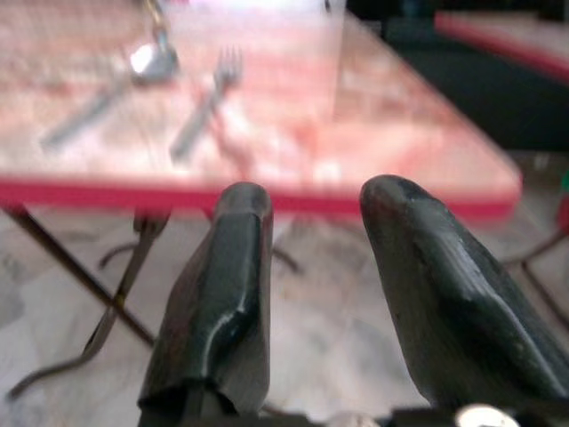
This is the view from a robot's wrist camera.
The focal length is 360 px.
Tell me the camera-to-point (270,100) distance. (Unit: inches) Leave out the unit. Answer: 11
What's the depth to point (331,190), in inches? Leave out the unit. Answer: 7
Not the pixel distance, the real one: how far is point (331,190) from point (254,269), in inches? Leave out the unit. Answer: 5
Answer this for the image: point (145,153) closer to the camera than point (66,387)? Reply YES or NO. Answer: YES
